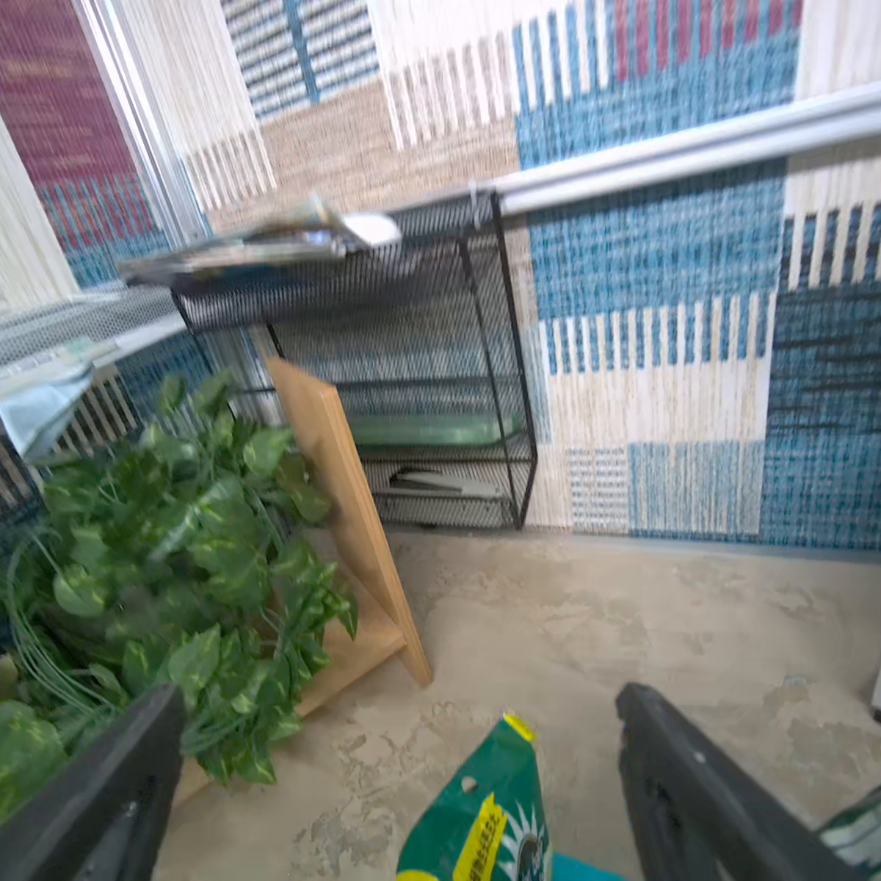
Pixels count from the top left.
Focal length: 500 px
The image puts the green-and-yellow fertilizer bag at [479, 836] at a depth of 21.3 centimeters.
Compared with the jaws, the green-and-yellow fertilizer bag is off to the right.
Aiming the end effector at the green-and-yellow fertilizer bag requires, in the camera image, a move down.
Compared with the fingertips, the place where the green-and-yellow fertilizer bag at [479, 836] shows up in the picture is lower.
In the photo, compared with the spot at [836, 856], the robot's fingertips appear higher.
